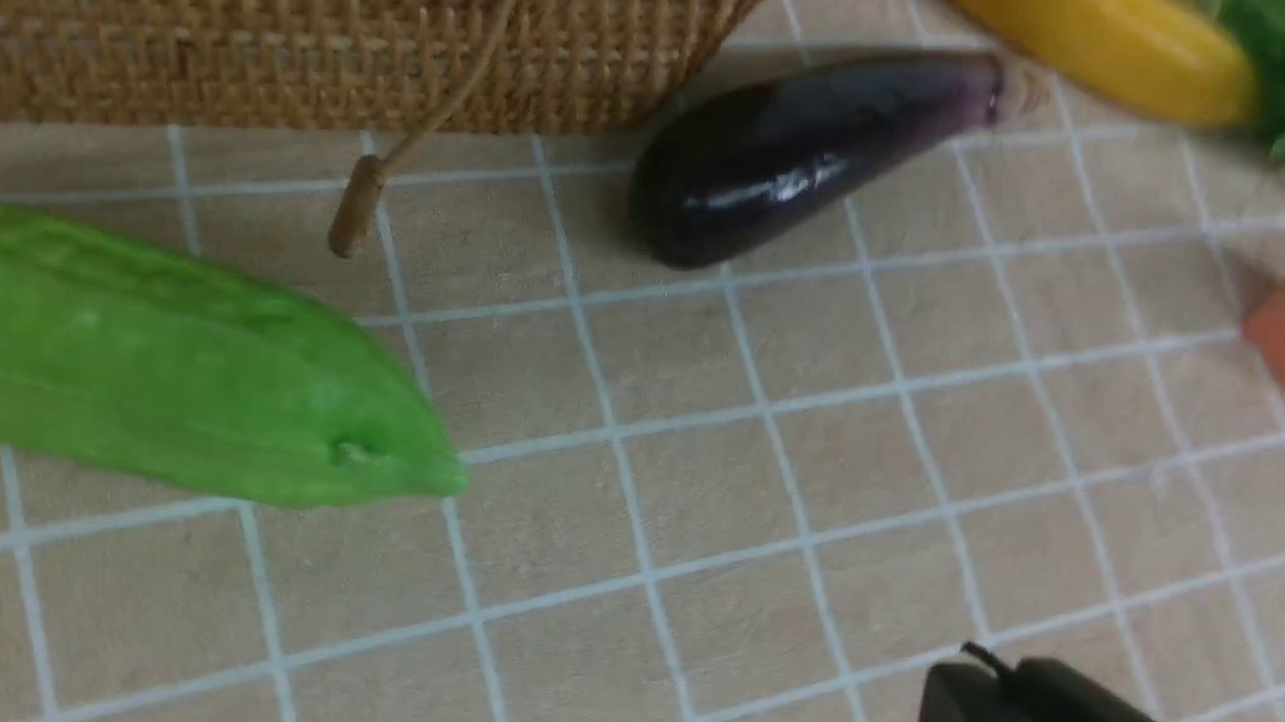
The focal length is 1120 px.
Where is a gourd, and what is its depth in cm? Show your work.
Pixel: (140, 362)
Edges: (138, 474), (195, 256)
Span in the image = √((195 - 138)² + (474 - 256)²) = 225 px
Physical span ≈ 4.8 cm
Depth = focal length · physical span / span in the image = 1120 · 4.8 / 225 = 23.9 cm
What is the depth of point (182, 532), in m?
0.26
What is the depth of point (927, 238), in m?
0.36
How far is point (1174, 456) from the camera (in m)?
0.37
